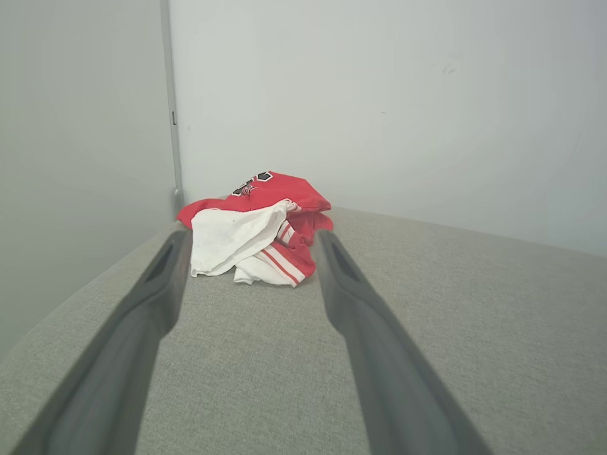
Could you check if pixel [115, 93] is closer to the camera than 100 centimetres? Yes
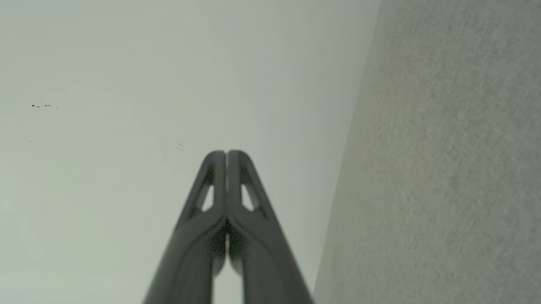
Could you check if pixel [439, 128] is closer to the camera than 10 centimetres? No
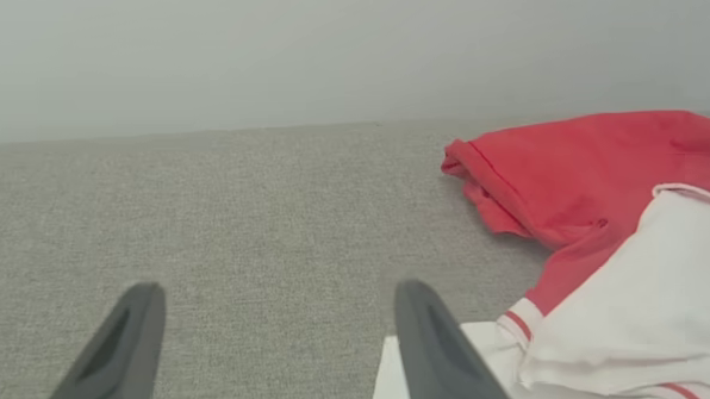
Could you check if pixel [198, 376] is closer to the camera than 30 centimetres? Yes
